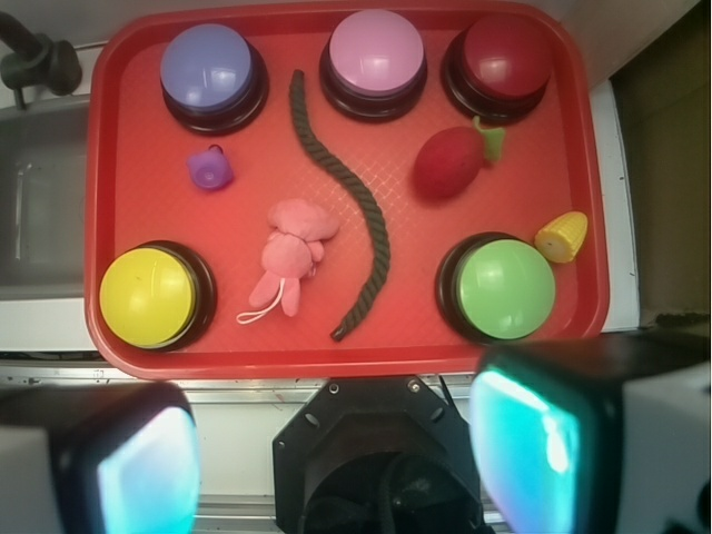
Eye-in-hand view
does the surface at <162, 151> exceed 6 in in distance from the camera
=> Yes
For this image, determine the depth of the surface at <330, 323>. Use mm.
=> 286 mm
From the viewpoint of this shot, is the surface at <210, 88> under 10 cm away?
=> No
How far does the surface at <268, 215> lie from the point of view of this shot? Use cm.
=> 28.1 cm
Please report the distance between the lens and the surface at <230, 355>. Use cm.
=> 28.1 cm
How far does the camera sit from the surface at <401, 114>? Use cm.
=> 29.1 cm
